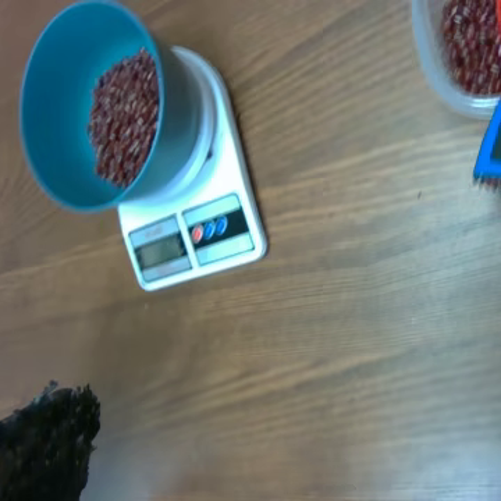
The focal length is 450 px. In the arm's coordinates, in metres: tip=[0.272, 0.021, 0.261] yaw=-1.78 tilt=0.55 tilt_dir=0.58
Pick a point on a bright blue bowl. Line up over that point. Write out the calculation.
Bright blue bowl: at (95, 34)
Going straight down, the gripper lands at: (464, 278)
Offset right in the image: about -0.302 m
Offset up in the image: about 0.207 m
Image right, in the arm's axes = (cos(yaw), sin(yaw)) = (cos(-1.78), sin(-1.78)) = (-0.208, -0.978)
Image up, in the arm's axes = (-sin(yaw), cos(yaw)) = (0.978, -0.208)
Move = offset right * image right + offset up * image up = -0.302 * (-0.208, -0.978) + 0.207 * (0.978, -0.208) = (0.265, 0.252) m
Goal = tip + move = (0.272, 0.021) + (0.265, 0.252) = (0.537, 0.273) m
Length of the move = sqrt(0.265^2 + 0.252^2) = 0.366 m
Lined up before the move (within 0.02 m)? 0.366 >= 0.02, so no
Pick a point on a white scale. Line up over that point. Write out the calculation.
White scale: at (191, 227)
Going straight down, the gripper lands at: (464, 278)
Offset right in the image: about -0.245 m
Offset up in the image: about 0.038 m
Image right, in the arm's axes = (cos(yaw), sin(yaw)) = (cos(-1.78), sin(-1.78)) = (-0.208, -0.978)
Image up, in the arm's axes = (-sin(yaw), cos(yaw)) = (0.978, -0.208)
Move = offset right * image right + offset up * image up = -0.245 * (-0.208, -0.978) + 0.038 * (0.978, -0.208) = (0.088, 0.232) m
Goal = tip + move = (0.272, 0.021) + (0.088, 0.232) = (0.360, 0.253) m
Length of the move = sqrt(0.088^2 + 0.232^2) = 0.248 m
Lined up before the move (within 0.02 m)? 0.248 >= 0.02, so no
